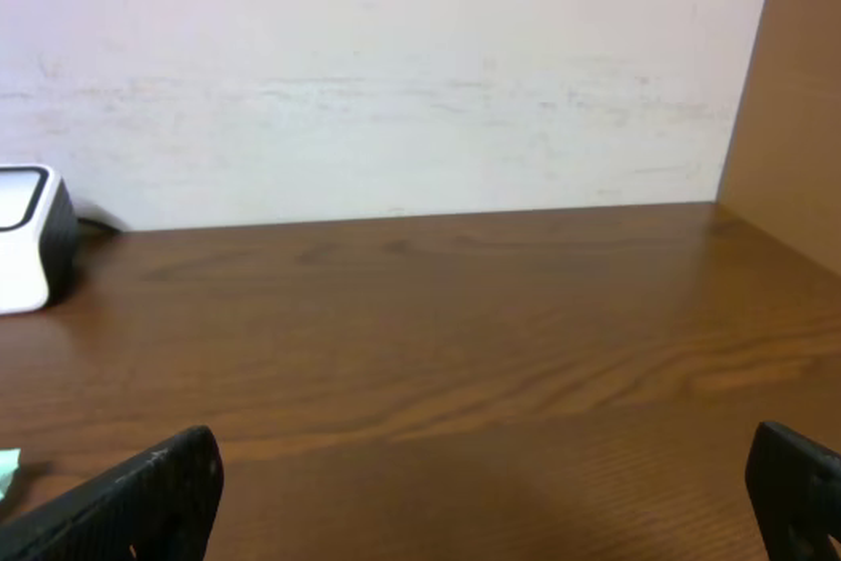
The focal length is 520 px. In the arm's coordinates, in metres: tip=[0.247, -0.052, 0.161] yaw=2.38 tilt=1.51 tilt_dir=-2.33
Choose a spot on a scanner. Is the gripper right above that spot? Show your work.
Scanner: pixel (8, 240)
Going straight down, the gripper lands: below the image
Gap right in the image ≈ -0.343 m
Gap up in the image ≈ 0.277 m
Image right, in the arm's axes = (cos(yaw), sin(yaw)) = (cos(2.38), sin(2.38)) = (-0.724, 0.690)
Image up, in the arm's axes = (-sin(yaw), cos(yaw)) = (-0.690, -0.724)
Move = gap right × image right + gap up × image up = -0.343 × (-0.724, 0.690) + 0.277 × (-0.690, -0.724) = (0.057, -0.437) m
New position = tip + move = (0.247, -0.052) + (0.057, -0.437) = (0.304, -0.489) m
Distance to move = √(0.057² + (-0.437)²) = 0.441 m
Lined up (within 0.02 m)? 0.441 ≥ 0.02, so no
